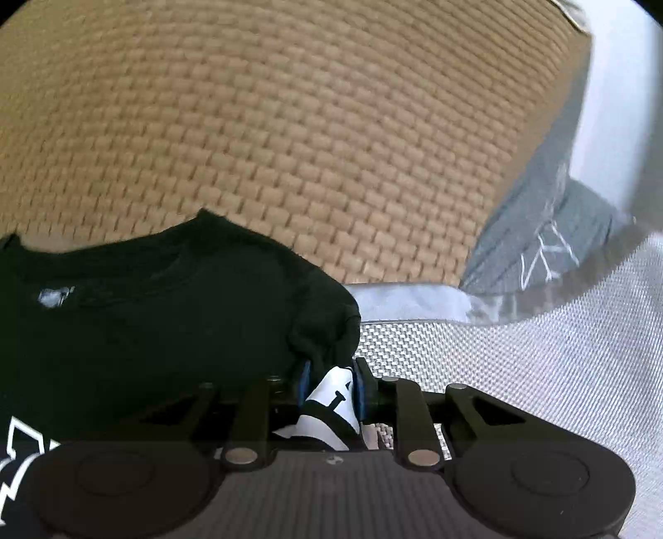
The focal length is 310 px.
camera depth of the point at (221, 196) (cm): 19.6
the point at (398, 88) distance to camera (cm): 19.1
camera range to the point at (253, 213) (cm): 20.2
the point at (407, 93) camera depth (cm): 19.4
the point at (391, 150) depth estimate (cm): 20.6
